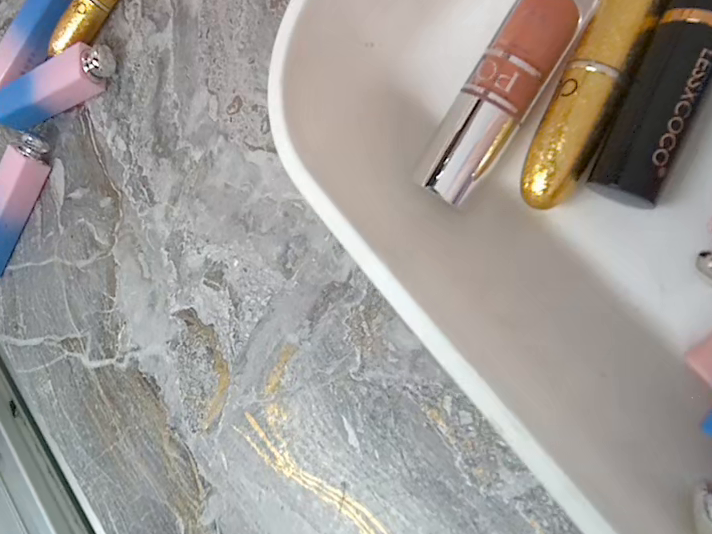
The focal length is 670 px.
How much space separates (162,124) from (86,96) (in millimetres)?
57

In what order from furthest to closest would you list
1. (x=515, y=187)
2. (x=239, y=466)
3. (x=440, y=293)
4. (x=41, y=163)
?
(x=41, y=163), (x=239, y=466), (x=515, y=187), (x=440, y=293)

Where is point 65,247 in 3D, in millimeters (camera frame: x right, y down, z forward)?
(-158, -10, 341)

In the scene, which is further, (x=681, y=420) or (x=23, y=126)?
(x=23, y=126)

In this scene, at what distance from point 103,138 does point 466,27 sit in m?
0.190

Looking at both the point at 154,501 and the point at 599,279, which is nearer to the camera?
the point at 599,279

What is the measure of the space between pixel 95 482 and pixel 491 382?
0.219 m

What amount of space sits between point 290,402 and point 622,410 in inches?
4.62

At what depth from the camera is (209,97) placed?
1.028 feet

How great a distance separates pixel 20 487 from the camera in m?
0.325

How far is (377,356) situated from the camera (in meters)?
0.258

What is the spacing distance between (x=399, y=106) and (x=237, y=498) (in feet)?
0.529

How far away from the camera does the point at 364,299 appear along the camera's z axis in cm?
26.5

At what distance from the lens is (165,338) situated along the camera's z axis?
0.990ft

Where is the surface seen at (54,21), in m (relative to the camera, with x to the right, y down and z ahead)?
(-0.167, -0.127, 0.352)

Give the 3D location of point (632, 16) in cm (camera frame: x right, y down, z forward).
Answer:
(7.9, -6.9, 22.4)

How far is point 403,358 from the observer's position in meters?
0.254

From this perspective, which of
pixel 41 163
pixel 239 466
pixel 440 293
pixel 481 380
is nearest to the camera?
pixel 481 380

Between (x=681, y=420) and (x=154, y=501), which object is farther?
(x=154, y=501)

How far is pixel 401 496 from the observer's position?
9.68 inches

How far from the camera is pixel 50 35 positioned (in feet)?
1.156

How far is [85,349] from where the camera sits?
1.061ft

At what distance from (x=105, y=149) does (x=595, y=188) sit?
0.771 feet
